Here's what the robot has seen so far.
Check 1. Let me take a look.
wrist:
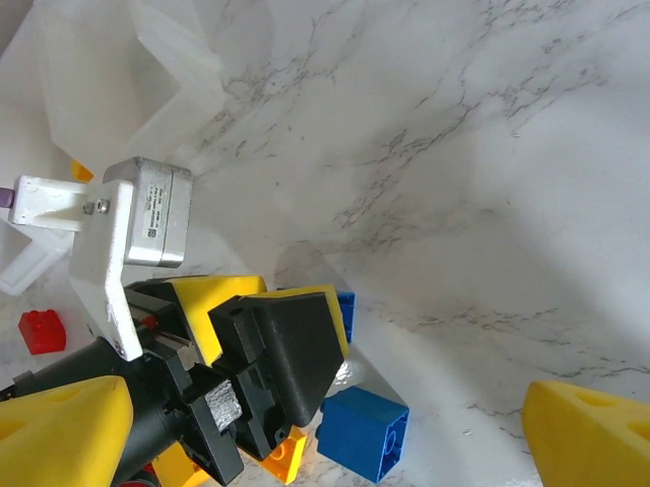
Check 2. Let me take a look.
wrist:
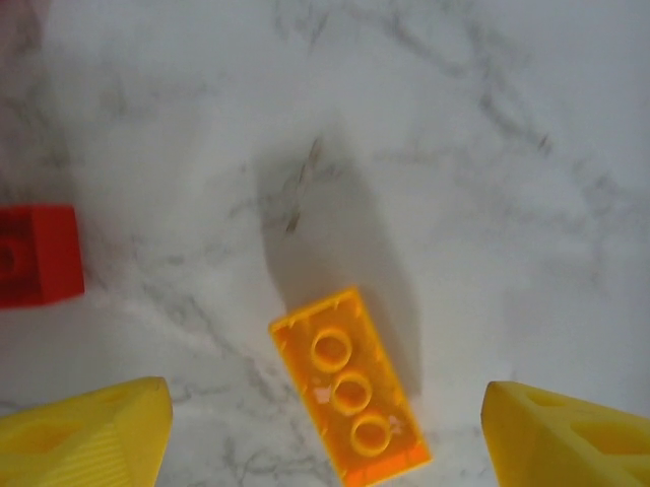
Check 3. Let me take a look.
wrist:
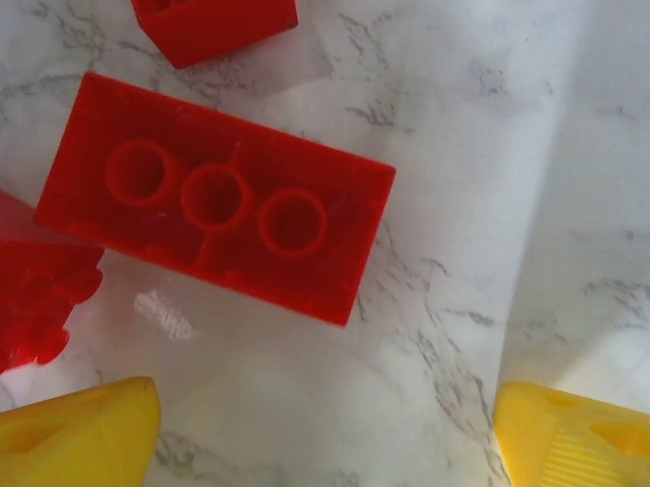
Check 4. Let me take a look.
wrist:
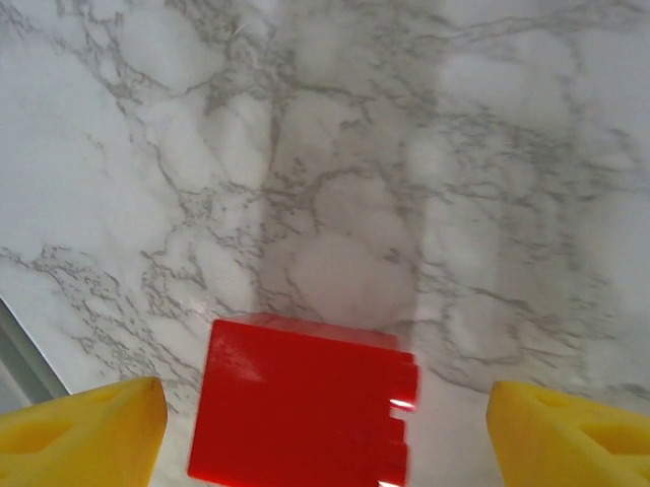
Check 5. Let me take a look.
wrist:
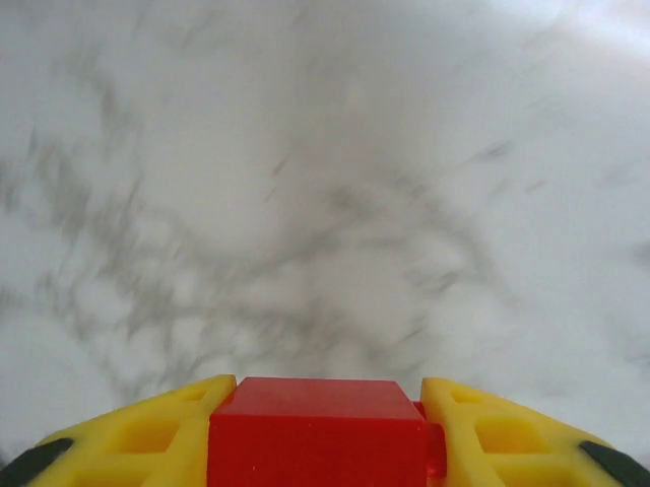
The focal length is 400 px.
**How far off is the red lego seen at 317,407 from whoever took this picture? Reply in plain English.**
Looking through the camera, the red lego seen at 317,407 is about 0.078 meters away.

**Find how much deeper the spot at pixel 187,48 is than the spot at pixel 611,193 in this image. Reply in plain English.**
The spot at pixel 187,48 sits deeper in the scene than the spot at pixel 611,193, by 0.066 meters.

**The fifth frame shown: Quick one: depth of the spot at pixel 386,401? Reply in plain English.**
Relative to the camera, the spot at pixel 386,401 sits at a depth of 0.083 meters.

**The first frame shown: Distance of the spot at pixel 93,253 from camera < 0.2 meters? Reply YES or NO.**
YES

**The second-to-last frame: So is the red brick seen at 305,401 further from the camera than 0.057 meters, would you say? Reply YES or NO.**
YES

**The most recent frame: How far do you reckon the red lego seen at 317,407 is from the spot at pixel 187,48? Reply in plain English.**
A straight line from the red lego seen at 317,407 to the spot at pixel 187,48 would be 0.261 meters long.

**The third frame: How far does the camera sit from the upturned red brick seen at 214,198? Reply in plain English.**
Seen from the camera, the upturned red brick seen at 214,198 lies at a depth of 0.082 meters.

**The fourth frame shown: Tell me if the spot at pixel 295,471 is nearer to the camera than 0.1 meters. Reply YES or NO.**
YES

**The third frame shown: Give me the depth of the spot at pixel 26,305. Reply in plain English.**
The camera's distance to the spot at pixel 26,305 comes out to 0.077 meters.

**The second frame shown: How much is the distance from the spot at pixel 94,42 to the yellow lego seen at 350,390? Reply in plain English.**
Between the spot at pixel 94,42 and the yellow lego seen at 350,390, the distance is 0.149 meters.

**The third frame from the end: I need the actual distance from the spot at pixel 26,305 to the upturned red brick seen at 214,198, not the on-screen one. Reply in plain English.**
The upturned red brick seen at 214,198 lies at a distance from the spot at pixel 26,305 of about 0.042 meters.

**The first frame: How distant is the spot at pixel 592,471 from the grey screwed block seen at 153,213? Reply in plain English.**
Straight-line distance, the grey screwed block seen at 153,213 to the spot at pixel 592,471: 0.151 meters.

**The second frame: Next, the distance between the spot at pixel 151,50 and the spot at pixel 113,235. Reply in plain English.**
As the crow flies, the spot at pixel 151,50 to the spot at pixel 113,235 is 0.067 meters.

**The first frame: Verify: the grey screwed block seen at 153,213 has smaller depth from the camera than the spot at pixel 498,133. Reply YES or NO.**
YES

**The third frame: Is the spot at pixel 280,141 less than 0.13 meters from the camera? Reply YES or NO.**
YES

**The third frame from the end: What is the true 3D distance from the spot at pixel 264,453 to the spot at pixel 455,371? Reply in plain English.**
The estimated distance from the spot at pixel 455,371 to the spot at pixel 264,453 is 0.050 meters.

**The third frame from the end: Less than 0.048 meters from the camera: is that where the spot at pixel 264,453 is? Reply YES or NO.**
NO

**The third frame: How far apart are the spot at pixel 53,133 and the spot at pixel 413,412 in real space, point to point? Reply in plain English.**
The distance of the spot at pixel 53,133 from the spot at pixel 413,412 is about 0.113 meters.

